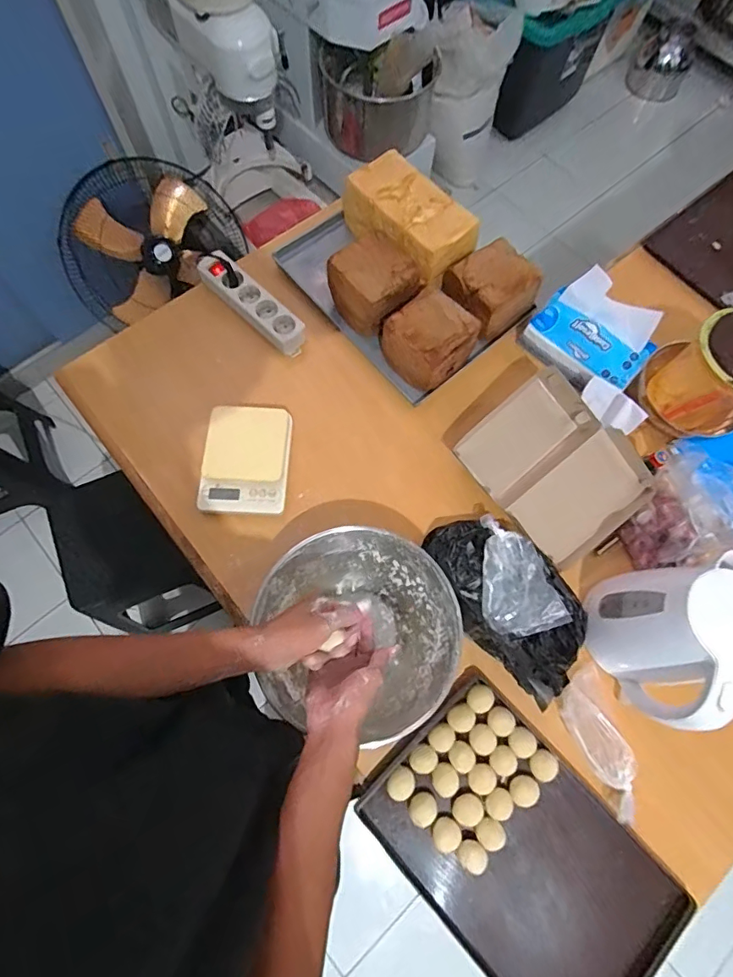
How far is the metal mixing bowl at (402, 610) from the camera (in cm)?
66.9
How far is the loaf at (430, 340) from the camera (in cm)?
79.8
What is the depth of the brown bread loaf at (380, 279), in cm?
84.6
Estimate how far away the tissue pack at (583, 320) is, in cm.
81.0
